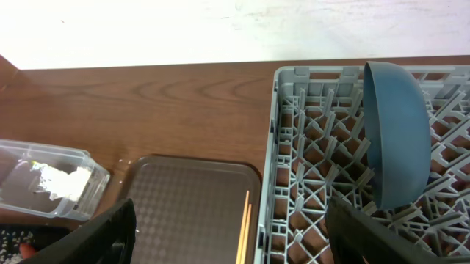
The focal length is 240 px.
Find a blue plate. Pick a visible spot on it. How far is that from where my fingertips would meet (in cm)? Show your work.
Where the fingertips would meet: pixel (232, 218), depth ≈ 9.5 cm
Blue plate: pixel (395, 113), depth ≈ 24.1 cm
Forward = object depth − fingertip depth = 24.1 − 9.5 = 14.6 cm
Right of the fingertips ≈ 16.6 cm
Down from the fingertips ≈ -5.3 cm
Distance = √(forward² + right² + down²) = √(14.6² + 16.6² + (-5.3)²) = 22.7 cm
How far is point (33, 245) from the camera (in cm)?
49.0
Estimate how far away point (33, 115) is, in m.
0.708
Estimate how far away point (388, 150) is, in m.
0.239
